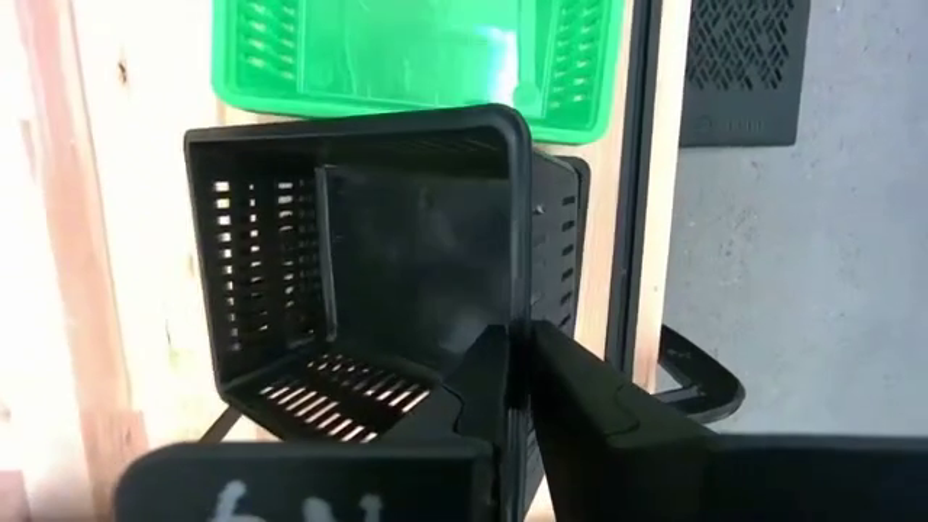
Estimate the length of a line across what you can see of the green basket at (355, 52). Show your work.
Real size ~ 16.5 cm
Edge pixels: (212, 71), (614, 71)
Apparent size = 614 - 212 = 402 px
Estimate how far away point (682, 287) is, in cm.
121.7
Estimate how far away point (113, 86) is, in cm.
28.4
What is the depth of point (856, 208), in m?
1.221
